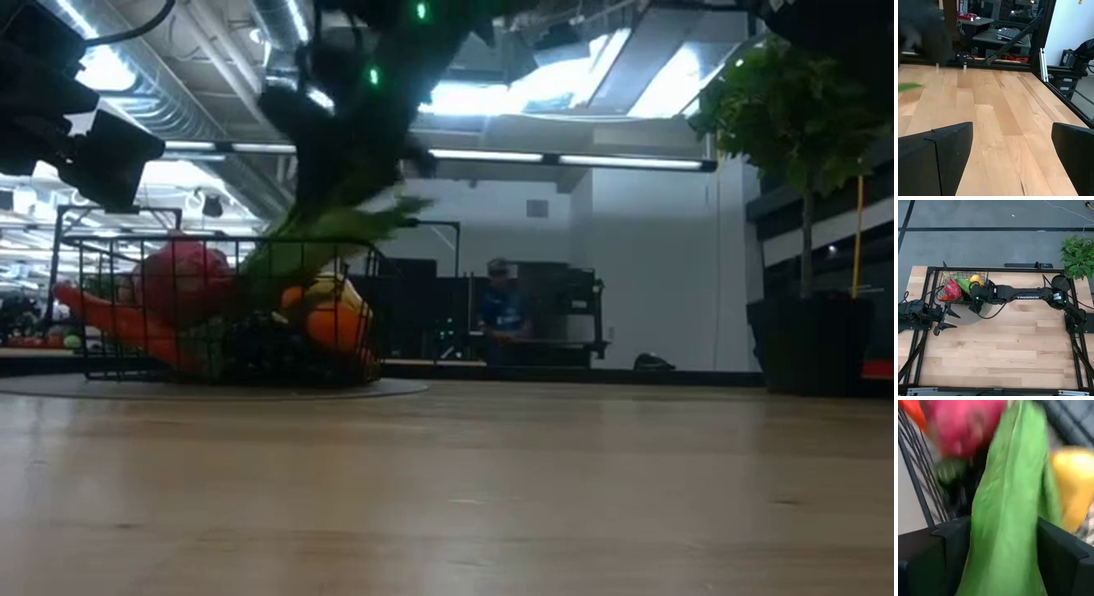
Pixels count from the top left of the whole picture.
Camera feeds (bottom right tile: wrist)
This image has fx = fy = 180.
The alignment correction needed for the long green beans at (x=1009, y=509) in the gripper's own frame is 6 millimeters right and 13 millimeters up.
